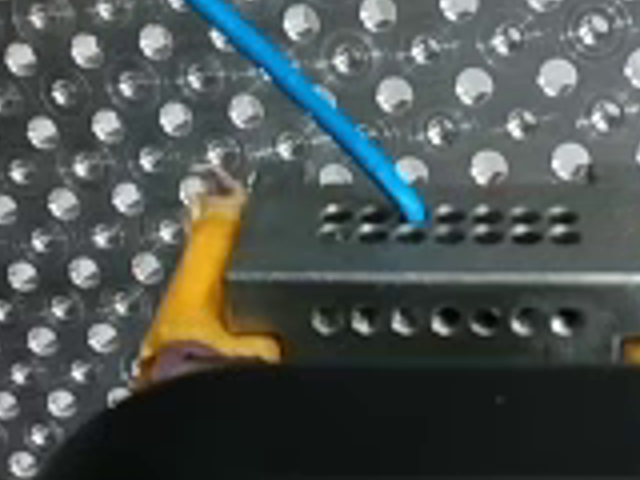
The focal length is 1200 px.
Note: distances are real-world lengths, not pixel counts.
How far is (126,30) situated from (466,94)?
3.50 inches

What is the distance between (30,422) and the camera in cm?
37.2

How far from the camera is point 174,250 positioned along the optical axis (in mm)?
329

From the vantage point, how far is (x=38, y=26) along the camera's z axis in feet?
1.04

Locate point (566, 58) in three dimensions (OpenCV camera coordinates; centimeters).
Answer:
(5.5, -4.1, 26.7)

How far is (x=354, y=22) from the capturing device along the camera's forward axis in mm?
283

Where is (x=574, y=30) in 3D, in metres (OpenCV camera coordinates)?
(0.057, -0.047, 0.263)

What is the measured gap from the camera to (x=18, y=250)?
0.35 m

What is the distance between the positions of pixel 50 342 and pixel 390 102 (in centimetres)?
13.2

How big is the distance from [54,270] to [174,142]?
58 millimetres

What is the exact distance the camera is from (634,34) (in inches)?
10.19

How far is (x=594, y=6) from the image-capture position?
0.853 feet

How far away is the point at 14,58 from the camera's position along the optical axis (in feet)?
1.06

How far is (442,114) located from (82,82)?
3.81 inches

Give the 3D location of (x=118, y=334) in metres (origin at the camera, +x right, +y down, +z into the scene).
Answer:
(-0.056, 0.026, 0.347)

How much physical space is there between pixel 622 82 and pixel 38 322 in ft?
0.60

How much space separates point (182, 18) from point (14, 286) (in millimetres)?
100

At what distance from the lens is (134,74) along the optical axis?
31.2 centimetres
